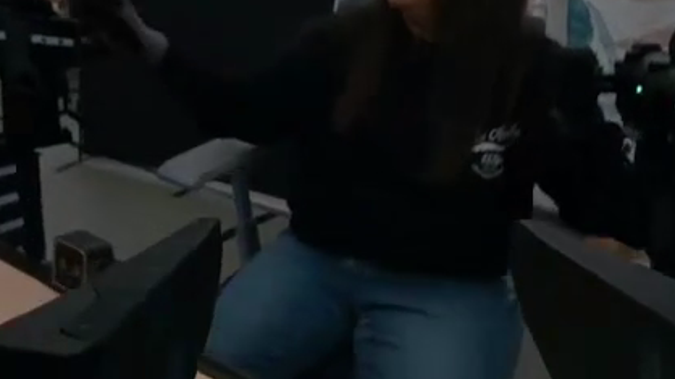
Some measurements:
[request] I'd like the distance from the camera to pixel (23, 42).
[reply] 72.4 cm.
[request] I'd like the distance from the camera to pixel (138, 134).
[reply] 297.4 cm.
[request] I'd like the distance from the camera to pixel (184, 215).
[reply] 274.6 cm.
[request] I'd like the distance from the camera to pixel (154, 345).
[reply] 7.4 cm.
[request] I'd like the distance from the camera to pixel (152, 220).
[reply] 264.7 cm.
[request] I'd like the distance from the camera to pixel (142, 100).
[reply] 288.5 cm.
